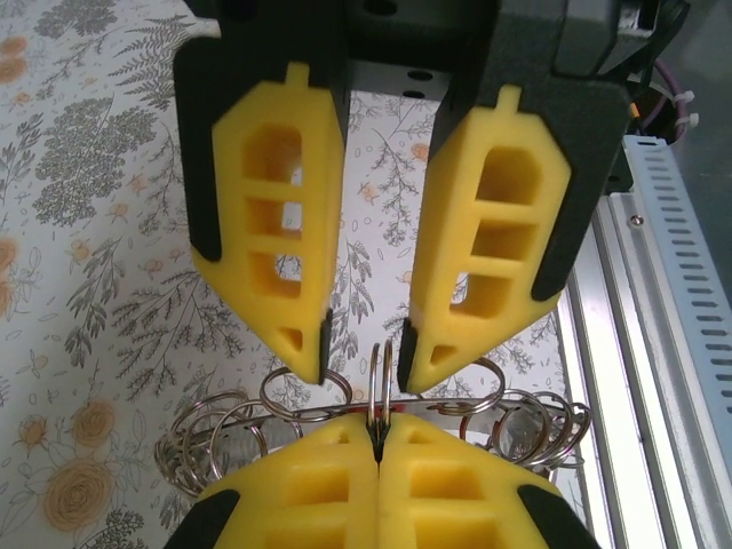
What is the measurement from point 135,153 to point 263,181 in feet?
1.277

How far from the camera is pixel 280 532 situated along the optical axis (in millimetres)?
58

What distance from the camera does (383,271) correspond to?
0.343m

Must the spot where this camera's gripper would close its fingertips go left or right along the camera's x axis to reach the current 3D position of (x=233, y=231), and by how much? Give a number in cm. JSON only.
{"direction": "left", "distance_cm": 2.8}

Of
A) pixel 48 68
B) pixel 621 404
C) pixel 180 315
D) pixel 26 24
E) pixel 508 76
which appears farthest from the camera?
pixel 26 24

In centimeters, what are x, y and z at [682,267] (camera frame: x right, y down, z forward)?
(24.3, -0.6, 34.3)

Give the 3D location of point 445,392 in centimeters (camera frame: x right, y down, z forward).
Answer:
(5.1, 7.9, 29.8)

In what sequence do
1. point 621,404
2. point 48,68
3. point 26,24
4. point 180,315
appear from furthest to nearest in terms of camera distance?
point 26,24, point 48,68, point 180,315, point 621,404

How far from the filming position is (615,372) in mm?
305

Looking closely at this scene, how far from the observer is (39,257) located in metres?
0.353

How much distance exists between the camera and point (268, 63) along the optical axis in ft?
0.242

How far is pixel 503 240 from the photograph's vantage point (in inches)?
3.54

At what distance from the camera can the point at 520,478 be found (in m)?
0.065

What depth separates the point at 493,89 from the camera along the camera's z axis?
73 millimetres

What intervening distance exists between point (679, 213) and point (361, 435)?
0.395m

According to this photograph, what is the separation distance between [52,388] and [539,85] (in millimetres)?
354

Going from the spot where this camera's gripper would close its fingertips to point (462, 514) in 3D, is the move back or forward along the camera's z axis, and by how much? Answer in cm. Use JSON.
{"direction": "back", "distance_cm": 3.6}

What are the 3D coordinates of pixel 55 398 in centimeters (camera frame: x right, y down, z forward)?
(-21.4, 8.4, 29.9)

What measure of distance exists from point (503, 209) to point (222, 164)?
0.169ft

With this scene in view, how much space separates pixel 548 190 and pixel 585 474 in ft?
0.851

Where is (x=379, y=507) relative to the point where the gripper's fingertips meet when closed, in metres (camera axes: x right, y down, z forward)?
(-0.001, -0.003, -0.034)

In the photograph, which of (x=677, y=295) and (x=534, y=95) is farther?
(x=677, y=295)

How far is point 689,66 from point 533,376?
1.278ft

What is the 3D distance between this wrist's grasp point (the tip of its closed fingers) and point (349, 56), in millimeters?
84

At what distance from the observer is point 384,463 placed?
7.0 centimetres

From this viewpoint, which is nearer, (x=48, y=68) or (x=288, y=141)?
(x=288, y=141)

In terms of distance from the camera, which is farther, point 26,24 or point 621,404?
point 26,24
